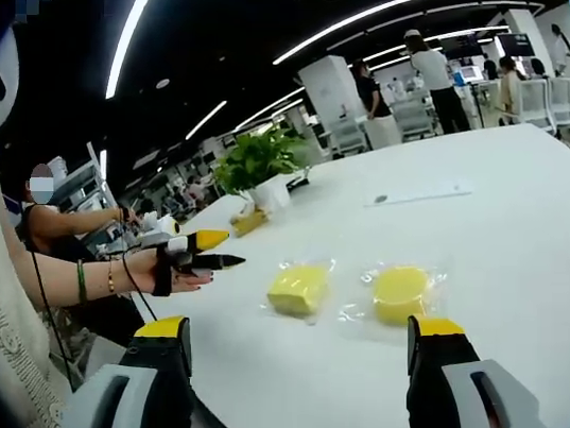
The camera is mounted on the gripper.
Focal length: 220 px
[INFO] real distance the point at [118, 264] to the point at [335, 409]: 374 mm.
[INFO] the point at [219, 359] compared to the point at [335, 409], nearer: The point at [335, 409].
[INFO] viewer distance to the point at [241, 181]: 846 mm.
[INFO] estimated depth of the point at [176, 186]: 5452 mm.
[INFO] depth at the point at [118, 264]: 289 mm.
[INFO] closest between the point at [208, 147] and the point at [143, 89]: The point at [143, 89].
